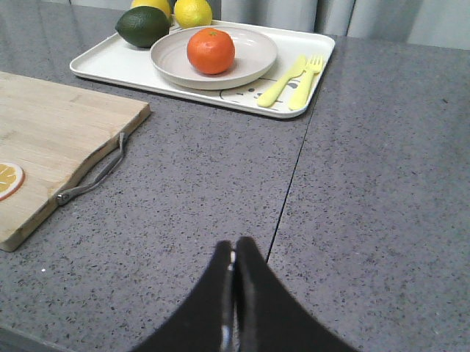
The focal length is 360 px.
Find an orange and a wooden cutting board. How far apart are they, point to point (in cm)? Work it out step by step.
Orange: at (211, 48), depth ≈ 51.6 cm
Wooden cutting board: at (59, 128), depth ≈ 43.4 cm
Difference across the image ≈ 21.5 cm
Depth difference = 51.6 - 43.4 = 8.2 cm
Total distance = sqrt(difference across the image^2 + depth difference^2) = sqrt(21.5^2 + 8.2^2) = 23.0 cm
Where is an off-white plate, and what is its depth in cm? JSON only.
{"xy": [255, 49], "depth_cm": 62.2}
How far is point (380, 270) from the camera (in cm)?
30.3
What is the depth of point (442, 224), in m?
0.339
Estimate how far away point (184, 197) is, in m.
0.368
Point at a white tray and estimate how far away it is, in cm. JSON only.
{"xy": [113, 61], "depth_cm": 59.8}
